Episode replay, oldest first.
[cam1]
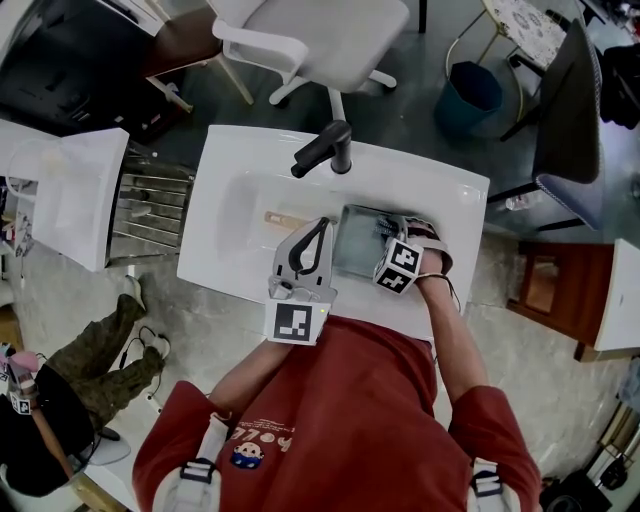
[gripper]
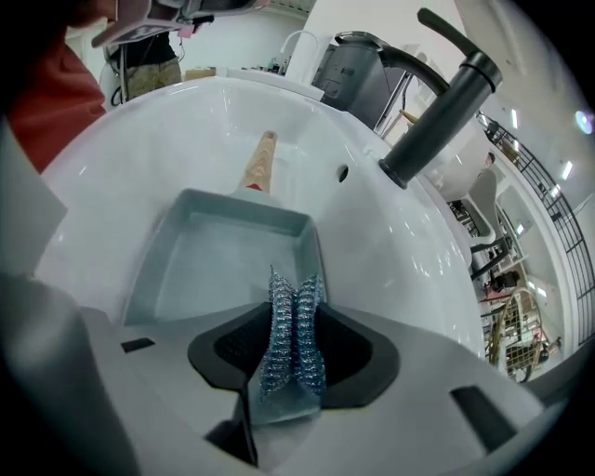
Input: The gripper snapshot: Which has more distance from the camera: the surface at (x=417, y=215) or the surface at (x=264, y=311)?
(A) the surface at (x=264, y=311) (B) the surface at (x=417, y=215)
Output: B
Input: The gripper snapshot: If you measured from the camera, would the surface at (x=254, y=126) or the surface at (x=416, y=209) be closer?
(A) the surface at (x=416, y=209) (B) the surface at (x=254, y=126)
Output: A
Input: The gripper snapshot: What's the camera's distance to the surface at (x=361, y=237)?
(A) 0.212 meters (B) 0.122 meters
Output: B
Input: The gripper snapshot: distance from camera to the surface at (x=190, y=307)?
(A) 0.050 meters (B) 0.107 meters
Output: B
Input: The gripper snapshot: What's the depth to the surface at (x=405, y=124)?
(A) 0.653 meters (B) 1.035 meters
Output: A
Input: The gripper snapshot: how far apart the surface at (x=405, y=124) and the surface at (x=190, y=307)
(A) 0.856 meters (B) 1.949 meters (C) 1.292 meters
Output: C
